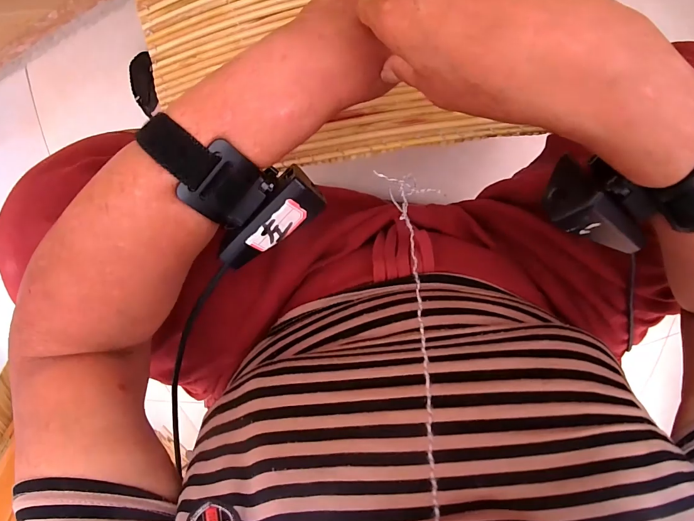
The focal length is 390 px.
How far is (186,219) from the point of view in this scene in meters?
0.179

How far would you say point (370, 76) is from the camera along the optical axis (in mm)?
196

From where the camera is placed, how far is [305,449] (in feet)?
0.564

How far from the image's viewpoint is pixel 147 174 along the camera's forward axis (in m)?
0.163

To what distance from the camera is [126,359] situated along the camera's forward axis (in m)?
0.209

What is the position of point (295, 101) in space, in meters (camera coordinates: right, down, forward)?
(-0.025, -0.077, 0.175)

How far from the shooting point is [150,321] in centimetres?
20.8

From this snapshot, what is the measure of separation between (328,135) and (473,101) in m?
0.232

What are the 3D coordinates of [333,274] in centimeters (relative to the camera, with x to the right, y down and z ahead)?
(-1.1, 1.2, 33.1)

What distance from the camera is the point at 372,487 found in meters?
0.158

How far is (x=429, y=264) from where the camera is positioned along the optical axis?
299 mm

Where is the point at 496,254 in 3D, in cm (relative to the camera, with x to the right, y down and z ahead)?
(13.4, -0.5, 32.9)

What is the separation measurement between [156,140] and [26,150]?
76.9 centimetres

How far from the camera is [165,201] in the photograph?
6.65 inches
